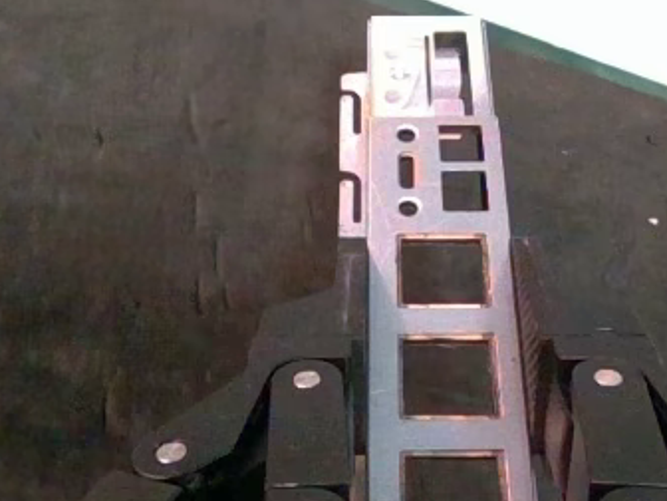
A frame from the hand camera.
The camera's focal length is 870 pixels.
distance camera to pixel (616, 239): 25.9 centimeters
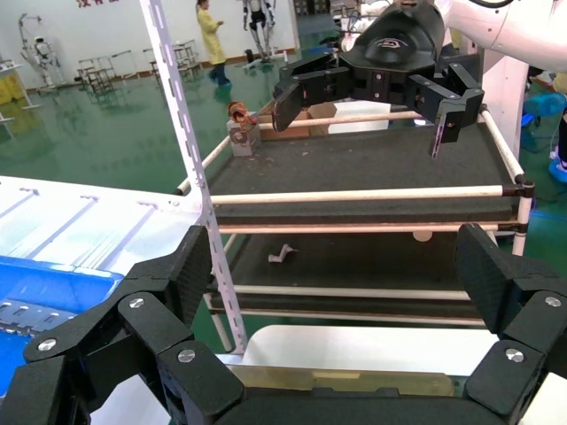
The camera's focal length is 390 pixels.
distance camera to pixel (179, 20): 565.2 centimeters
